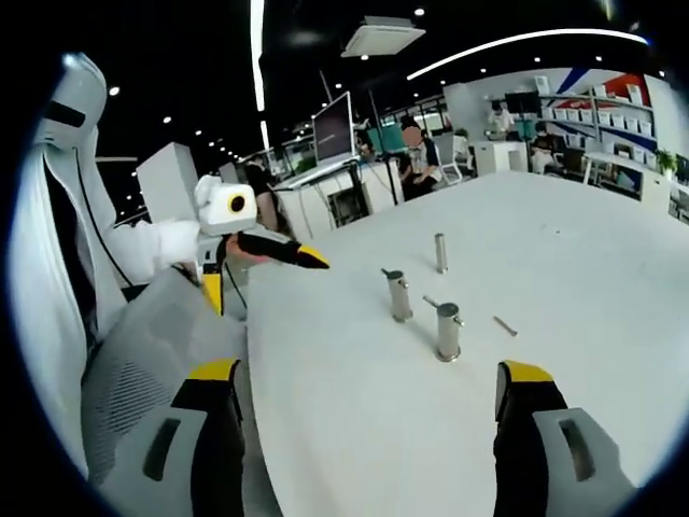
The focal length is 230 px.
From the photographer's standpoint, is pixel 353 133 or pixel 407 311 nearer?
pixel 407 311

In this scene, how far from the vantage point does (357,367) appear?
231mm

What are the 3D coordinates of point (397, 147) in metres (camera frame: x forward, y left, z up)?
(1.730, -0.331, 0.983)

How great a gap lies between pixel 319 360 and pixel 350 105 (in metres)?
0.751

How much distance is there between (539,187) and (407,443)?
85.4cm

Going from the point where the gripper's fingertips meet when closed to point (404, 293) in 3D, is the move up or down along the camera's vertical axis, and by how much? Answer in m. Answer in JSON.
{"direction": "up", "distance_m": 0.029}

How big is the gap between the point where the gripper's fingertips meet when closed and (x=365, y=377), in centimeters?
10.8

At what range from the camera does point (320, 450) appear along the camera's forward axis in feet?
0.497

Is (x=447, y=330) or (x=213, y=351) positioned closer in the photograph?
(x=447, y=330)

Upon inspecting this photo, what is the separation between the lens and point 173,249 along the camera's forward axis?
0.253 m

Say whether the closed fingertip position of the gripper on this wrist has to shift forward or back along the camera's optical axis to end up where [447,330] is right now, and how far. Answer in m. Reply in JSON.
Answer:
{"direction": "forward", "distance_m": 0.062}

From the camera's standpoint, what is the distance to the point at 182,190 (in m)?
3.010

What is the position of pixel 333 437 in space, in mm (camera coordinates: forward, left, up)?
(163, 23, -156)

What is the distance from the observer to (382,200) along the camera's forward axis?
2.183 metres

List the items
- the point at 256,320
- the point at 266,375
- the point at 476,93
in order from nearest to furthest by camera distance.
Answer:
the point at 266,375 < the point at 256,320 < the point at 476,93

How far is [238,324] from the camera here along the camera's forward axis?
0.341 meters

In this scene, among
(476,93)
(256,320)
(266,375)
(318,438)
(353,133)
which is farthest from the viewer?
(476,93)

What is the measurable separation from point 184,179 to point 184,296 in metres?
4.355

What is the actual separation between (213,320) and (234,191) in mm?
199

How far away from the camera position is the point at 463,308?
264 millimetres

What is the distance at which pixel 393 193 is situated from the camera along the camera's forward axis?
1.961 metres

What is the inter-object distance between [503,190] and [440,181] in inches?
68.84

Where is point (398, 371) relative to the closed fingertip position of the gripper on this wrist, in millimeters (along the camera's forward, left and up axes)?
(89, -37, -48)

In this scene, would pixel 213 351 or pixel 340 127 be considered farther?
pixel 340 127

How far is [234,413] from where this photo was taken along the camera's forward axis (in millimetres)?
65

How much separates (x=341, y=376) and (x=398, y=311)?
102 millimetres

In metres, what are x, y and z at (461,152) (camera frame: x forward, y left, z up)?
(2.818, -1.498, 1.627)
